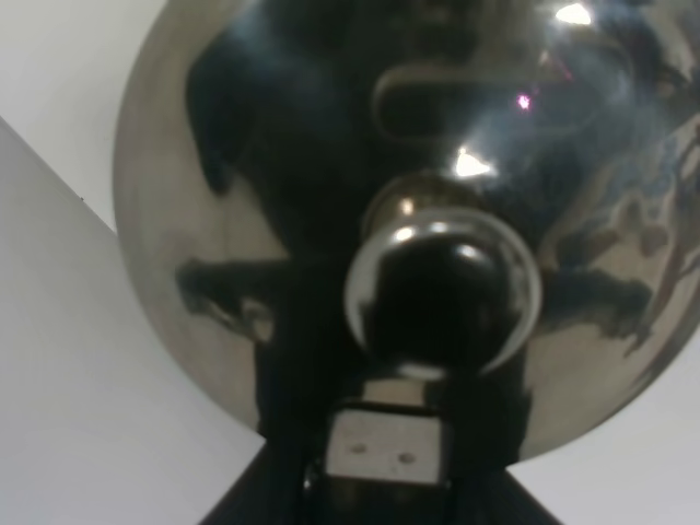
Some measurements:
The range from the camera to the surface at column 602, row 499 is 30.2 centimeters.
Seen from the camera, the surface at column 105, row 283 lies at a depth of 39.3 centimeters.
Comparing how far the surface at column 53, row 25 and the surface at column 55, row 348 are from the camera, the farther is the surface at column 55, row 348.
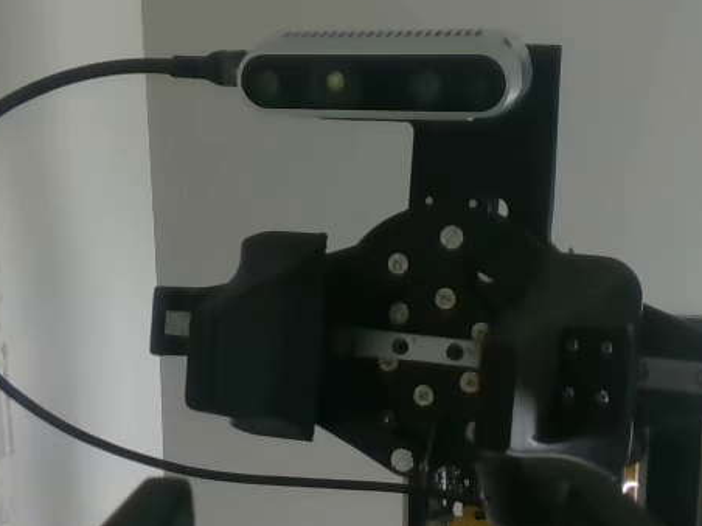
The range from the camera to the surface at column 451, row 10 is 92.5 centimeters.
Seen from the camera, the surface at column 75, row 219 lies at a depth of 59.3 centimeters.
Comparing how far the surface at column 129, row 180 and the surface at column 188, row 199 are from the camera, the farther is the surface at column 188, row 199.
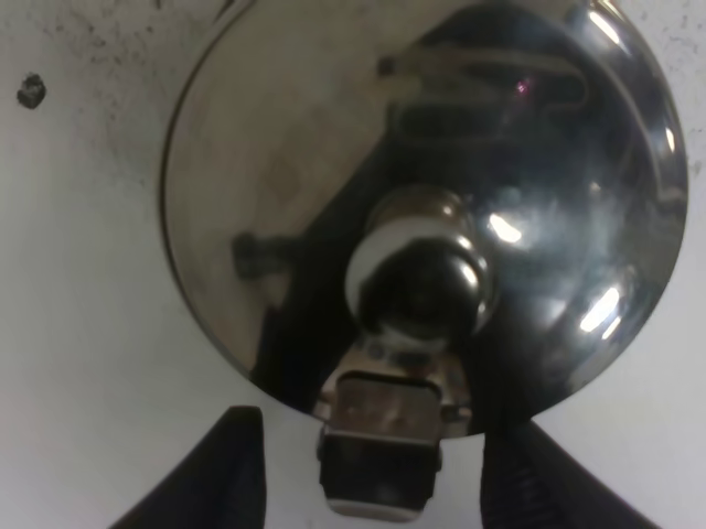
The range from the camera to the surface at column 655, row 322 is 19.0 centimeters.
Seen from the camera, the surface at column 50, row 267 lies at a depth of 19.5 centimeters.
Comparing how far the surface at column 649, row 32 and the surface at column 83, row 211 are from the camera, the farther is the surface at column 83, row 211.
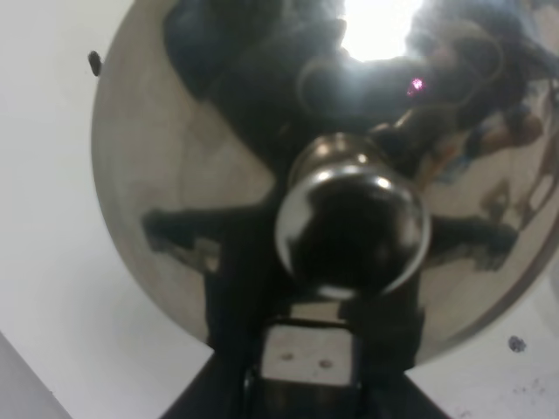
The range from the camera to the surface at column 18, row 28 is 28.5 centimeters.
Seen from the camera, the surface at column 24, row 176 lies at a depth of 32.5 centimeters.
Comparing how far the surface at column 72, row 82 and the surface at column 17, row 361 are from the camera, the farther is the surface at column 17, row 361.
